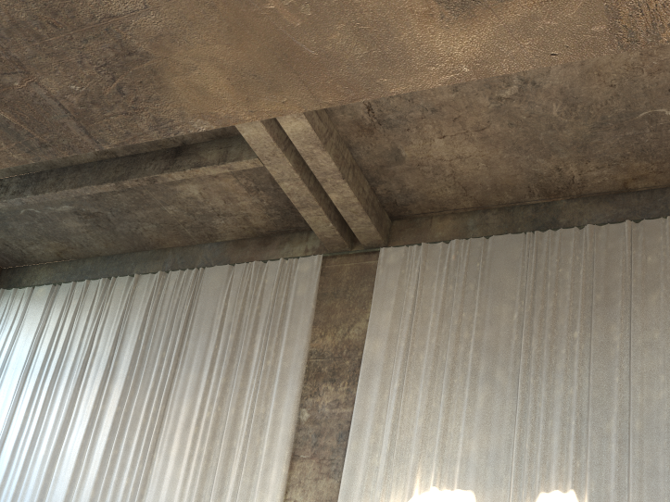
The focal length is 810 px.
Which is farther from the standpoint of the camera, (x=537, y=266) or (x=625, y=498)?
(x=537, y=266)

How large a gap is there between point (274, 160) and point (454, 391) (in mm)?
4403

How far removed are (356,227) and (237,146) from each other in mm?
2323

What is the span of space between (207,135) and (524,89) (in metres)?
5.00

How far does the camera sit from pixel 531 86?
11.3 meters

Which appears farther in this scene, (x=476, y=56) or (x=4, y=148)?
(x=4, y=148)

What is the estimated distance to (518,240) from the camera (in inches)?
507

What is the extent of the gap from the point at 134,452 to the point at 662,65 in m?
9.97

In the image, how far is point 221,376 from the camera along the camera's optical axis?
13.8 meters

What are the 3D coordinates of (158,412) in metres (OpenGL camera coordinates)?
(-3.07, -2.79, -14.01)

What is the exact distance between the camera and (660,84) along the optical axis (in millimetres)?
10901

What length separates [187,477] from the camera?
13.0 metres

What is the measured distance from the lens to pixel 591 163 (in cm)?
1235

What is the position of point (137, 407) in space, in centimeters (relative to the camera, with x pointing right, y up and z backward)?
(-346, -273, -1421)

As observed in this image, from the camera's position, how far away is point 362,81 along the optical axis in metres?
3.98

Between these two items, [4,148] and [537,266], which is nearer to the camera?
[4,148]

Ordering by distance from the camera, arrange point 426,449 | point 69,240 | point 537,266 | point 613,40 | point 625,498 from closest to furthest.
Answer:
1. point 613,40
2. point 625,498
3. point 426,449
4. point 537,266
5. point 69,240

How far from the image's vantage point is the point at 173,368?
47.1 ft

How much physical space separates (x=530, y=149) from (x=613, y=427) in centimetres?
431

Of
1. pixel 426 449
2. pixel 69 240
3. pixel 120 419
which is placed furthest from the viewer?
pixel 69 240

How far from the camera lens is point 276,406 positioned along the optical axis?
42.6 ft

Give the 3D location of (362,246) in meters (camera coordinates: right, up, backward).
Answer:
(0.49, 0.06, -14.36)

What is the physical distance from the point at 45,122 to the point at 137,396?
10399mm
